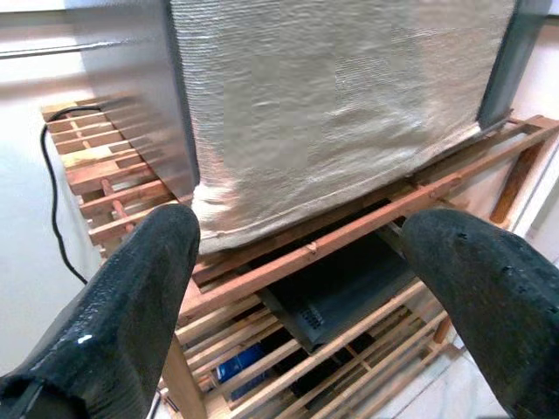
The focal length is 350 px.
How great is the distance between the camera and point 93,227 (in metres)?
0.342

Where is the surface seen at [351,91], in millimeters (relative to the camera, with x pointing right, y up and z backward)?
(52, 79, -246)

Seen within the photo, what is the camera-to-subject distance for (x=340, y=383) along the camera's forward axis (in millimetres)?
610

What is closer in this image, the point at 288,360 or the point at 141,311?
the point at 141,311

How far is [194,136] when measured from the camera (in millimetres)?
221

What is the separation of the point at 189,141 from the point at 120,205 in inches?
5.82

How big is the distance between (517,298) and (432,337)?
88.1 cm

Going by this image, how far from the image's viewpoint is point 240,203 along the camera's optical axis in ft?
0.791

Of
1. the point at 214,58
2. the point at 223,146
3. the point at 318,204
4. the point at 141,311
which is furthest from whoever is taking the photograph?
the point at 318,204

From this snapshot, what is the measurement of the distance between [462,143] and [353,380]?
1.466 ft

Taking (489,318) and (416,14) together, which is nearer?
(489,318)

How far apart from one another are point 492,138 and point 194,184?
40.6 cm

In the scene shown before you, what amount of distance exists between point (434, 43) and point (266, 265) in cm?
21.6

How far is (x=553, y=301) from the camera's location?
0.189 ft

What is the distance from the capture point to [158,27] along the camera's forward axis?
0.199 meters

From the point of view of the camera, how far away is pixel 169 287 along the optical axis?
0.079 metres

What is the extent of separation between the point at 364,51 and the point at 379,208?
0.167m

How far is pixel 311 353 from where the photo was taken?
1.321 ft

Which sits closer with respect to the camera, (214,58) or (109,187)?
(214,58)

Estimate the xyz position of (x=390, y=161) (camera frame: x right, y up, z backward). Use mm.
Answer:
(100, 38, -311)

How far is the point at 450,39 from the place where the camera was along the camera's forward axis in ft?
0.927

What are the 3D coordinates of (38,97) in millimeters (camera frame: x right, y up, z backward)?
(-367, 165, -542)

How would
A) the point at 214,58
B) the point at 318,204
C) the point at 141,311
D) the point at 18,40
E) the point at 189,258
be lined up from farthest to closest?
the point at 18,40 > the point at 318,204 > the point at 214,58 > the point at 189,258 > the point at 141,311
